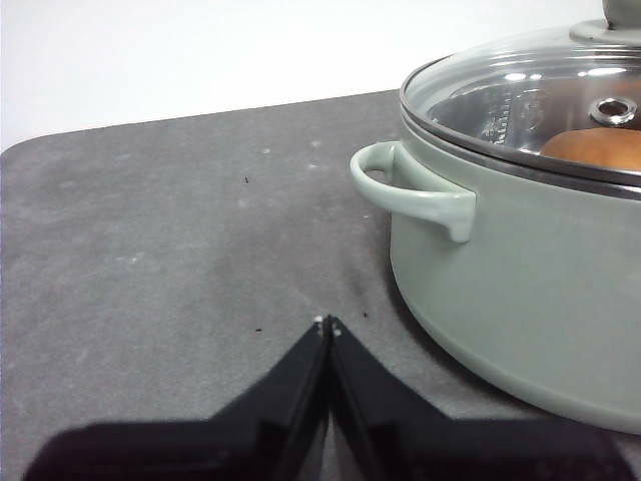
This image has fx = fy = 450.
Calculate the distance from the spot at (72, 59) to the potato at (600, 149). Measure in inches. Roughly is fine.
They're about 27 in apart.
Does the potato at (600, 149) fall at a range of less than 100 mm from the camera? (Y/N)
N
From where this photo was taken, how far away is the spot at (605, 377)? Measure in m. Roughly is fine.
The spot at (605, 377) sits about 0.19 m away.
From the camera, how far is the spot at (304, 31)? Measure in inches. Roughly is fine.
About 28 in.
